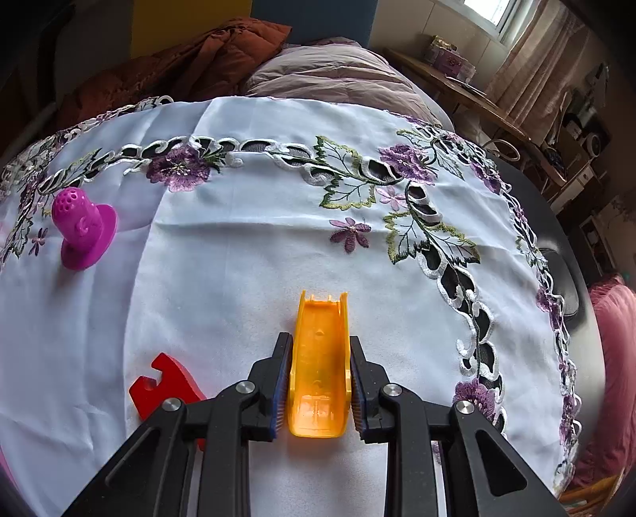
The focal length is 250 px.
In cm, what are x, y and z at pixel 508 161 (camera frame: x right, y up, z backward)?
(76.5, 46.6, -66.4)

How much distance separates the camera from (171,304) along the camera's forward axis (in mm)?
115

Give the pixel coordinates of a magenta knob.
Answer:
[83, 230]

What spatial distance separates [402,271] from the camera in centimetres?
15.6

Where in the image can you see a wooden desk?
(477, 95)

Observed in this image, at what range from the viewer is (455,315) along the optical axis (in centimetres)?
14.9

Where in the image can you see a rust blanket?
(190, 59)

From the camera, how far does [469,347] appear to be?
14.0cm

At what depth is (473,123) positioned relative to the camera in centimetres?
60.9

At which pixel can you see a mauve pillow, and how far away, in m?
(338, 71), 0.314 m

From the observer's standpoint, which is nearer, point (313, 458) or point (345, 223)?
point (313, 458)

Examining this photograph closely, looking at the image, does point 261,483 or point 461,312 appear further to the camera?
point 461,312

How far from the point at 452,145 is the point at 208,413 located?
390mm

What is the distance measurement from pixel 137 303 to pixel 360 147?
0.224 metres

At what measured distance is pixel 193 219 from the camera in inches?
5.53

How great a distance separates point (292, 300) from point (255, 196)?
0.259ft

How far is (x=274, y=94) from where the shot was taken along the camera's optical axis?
313mm

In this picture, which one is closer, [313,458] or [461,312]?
[313,458]

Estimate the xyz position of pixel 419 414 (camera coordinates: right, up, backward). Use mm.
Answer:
(32, -43, -63)

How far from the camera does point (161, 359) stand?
9.2 centimetres

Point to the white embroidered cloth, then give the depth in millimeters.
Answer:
(238, 259), 136 millimeters
